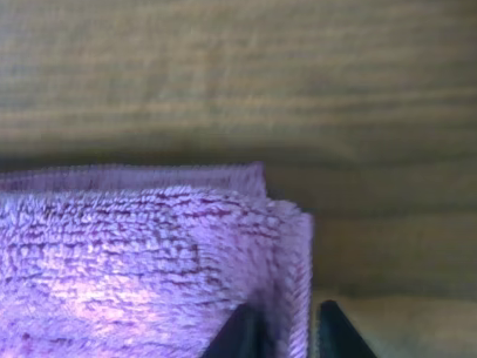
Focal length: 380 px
> If I wanted my jaws lined up with the lilac cloth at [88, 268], how far would I slide sideways in metres? Round it.
left: 0.06m
